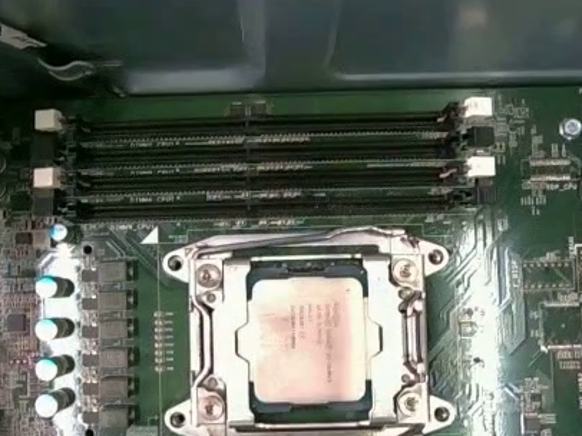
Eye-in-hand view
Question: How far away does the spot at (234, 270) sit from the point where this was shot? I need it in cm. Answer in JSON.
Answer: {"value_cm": 19.9}

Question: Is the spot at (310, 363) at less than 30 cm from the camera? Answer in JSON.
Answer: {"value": true}

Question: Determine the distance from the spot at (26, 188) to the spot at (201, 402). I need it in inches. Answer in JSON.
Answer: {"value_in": 4.0}

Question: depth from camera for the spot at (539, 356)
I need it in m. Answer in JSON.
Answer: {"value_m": 0.205}

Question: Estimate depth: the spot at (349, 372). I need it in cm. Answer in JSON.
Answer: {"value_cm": 19.3}

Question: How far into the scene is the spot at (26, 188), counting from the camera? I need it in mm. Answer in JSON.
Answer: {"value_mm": 207}

